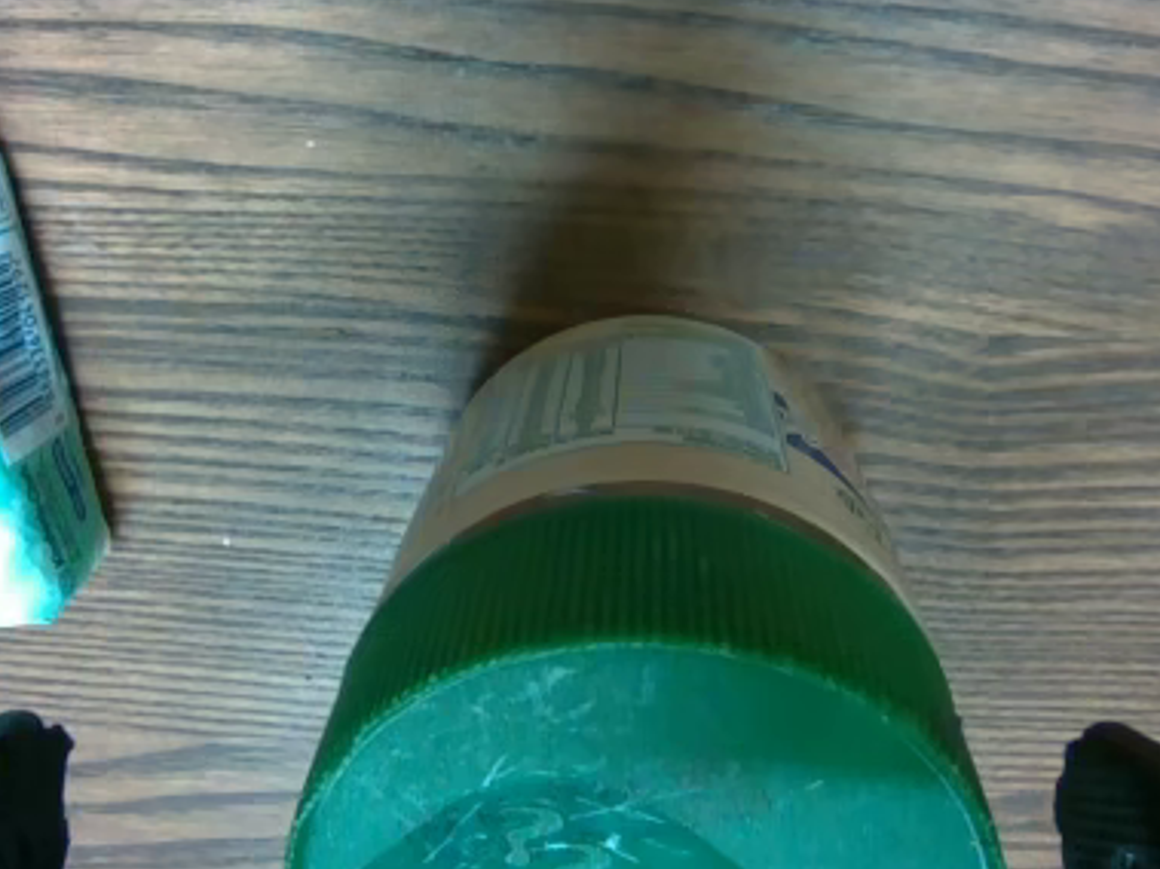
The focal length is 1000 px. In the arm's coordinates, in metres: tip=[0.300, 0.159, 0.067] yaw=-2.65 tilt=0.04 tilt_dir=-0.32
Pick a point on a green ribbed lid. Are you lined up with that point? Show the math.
Green ribbed lid: pixel (641, 772)
Going straight down, the gripper lands at: (585, 769)
Gap right in the picture ≈ 0.005 m
Gap up in the picture ≈ 0.011 m
Picture right, in the arm's axes = (cos(yaw), sin(yaw)) = (cos(-2.65), sin(-2.65)) = (-0.882, -0.472)
Picture up, in the arm's axes = (-sin(yaw), cos(yaw)) = (0.472, -0.882)
Move = gap right * picture right + gap up * picture up = 0.005 * (-0.882, -0.472) + 0.011 * (0.472, -0.882) = (0.001, -0.012) m
Goal = tip + move = (0.300, 0.159) + (0.001, -0.012) = (0.301, 0.147) m
Length of the move = sqrt(0.001^2 + (-0.012)^2) = 0.012 m
Lined up (within 0.02 m)? 0.012 < 0.02, so yes
